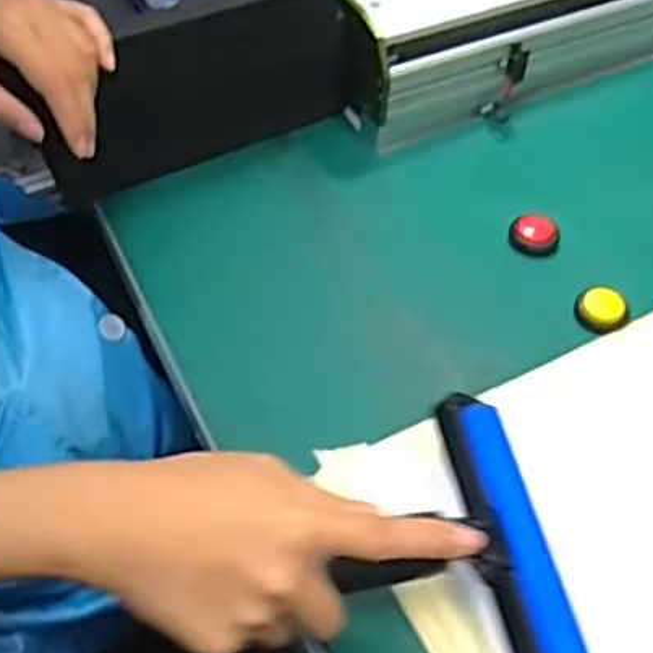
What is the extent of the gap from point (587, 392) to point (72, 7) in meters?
0.38

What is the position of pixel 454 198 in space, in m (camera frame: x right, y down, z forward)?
(0.088, -0.089, 0.637)

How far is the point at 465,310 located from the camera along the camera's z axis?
0.58 m

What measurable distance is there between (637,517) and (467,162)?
26.9 centimetres

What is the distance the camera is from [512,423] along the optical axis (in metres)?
0.54

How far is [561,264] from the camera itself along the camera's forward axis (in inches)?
23.75

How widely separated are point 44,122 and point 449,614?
349 millimetres

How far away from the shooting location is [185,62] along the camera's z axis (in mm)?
586

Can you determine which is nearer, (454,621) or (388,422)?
(454,621)

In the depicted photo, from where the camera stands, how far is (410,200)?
640 millimetres

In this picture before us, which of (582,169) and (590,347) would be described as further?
(582,169)

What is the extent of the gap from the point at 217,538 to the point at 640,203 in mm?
401

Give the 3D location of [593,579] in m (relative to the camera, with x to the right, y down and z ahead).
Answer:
(0.135, 0.127, 0.489)

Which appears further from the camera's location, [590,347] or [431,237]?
[431,237]

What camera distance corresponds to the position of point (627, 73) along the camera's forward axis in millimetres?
714

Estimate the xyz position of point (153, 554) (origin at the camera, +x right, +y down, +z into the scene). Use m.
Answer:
(-0.070, 0.091, 0.375)

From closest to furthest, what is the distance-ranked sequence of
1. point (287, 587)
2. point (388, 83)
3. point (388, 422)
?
1. point (287, 587)
2. point (388, 422)
3. point (388, 83)

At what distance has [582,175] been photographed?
64.7 cm

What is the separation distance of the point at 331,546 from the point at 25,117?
31.0 centimetres

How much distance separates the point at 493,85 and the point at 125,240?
0.936ft

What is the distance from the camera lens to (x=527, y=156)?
0.66 metres

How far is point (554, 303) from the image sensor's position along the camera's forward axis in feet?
1.91

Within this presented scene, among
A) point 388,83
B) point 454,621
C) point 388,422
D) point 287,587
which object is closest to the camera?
point 287,587
